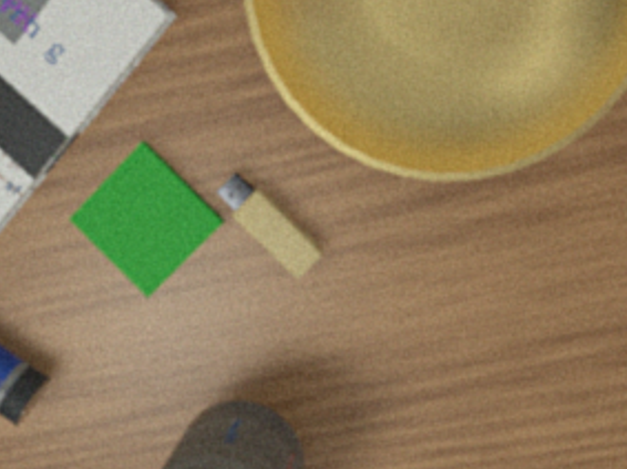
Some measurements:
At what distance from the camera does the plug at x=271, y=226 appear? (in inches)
15.6 in
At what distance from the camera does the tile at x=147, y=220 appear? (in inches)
16.0 in
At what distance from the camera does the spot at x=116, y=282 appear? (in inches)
16.6 in
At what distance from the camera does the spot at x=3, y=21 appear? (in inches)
15.2 in
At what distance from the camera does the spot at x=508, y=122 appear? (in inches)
14.4 in
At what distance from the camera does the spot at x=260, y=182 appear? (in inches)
15.8 in
